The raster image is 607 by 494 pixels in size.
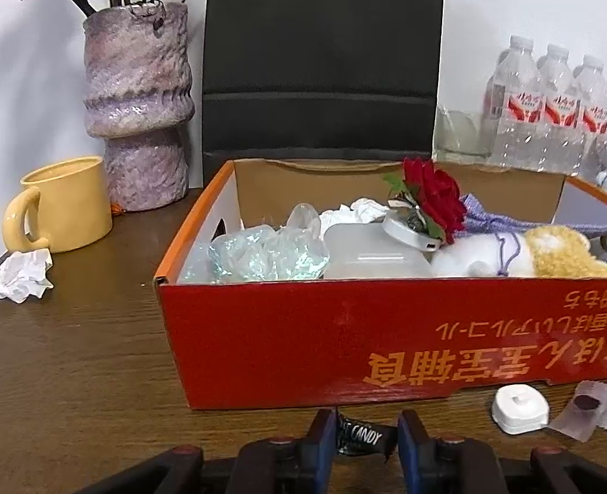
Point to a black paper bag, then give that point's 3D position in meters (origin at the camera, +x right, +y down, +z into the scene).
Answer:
(323, 48), at (0.015, -0.209, 0.430)

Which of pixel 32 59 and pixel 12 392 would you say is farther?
pixel 32 59

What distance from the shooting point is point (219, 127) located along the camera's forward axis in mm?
455

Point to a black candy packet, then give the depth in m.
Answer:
(361,440), 0.143 m

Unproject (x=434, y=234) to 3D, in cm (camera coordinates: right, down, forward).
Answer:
(7.8, -0.8, 25.5)

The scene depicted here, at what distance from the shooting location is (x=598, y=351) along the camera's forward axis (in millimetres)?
189

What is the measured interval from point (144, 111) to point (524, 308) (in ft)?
1.353

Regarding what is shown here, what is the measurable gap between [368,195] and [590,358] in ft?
0.777

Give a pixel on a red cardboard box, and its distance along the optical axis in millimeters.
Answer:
(428,353), 184 millimeters

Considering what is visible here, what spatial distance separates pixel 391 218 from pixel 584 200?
21.7 cm

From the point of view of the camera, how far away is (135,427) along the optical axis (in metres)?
0.189

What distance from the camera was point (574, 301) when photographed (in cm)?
17.4

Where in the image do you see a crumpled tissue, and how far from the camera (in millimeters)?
(1, 280), 311 millimeters

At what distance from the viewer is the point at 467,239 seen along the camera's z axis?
0.261m

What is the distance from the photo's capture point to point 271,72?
17.29 inches

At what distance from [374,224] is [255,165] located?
0.128 metres

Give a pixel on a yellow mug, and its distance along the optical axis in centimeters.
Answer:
(60, 204), 37.6 centimeters

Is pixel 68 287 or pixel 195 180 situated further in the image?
pixel 195 180

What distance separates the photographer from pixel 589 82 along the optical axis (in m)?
0.503

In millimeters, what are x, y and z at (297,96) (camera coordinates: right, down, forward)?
(-10, -159, 448)

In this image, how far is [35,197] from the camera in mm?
360

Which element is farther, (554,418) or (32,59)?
(32,59)
